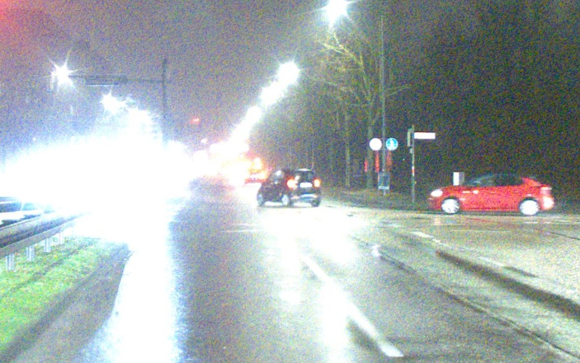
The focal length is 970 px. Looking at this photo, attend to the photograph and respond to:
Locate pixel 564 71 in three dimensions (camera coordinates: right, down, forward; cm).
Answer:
(1557, -593, 5575)

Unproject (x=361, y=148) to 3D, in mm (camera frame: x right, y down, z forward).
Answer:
(3927, -1748, 53381)

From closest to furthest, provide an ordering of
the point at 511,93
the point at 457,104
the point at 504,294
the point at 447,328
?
the point at 447,328 < the point at 504,294 < the point at 511,93 < the point at 457,104

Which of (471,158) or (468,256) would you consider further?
(471,158)

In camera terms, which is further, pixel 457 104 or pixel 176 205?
pixel 457 104

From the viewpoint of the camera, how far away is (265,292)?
490 inches

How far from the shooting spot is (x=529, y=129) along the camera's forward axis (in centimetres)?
6504

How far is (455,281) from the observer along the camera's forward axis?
13970 millimetres

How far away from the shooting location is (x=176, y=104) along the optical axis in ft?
138

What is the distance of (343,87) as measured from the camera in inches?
2271

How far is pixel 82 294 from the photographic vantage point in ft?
38.4

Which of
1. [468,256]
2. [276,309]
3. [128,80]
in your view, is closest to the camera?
[276,309]

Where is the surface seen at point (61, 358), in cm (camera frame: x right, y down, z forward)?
(-191, 141, 803)

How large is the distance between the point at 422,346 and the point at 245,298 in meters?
3.40

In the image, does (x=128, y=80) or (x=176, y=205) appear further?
(x=128, y=80)

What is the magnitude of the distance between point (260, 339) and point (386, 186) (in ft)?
146

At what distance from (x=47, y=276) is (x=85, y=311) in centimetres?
124

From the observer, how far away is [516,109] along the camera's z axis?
6547cm

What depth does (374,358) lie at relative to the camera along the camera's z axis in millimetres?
8211

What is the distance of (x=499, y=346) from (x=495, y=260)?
833 cm

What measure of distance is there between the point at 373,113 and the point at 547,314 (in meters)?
42.8

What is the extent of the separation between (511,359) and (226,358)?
2393 millimetres

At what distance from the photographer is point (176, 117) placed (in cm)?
4180
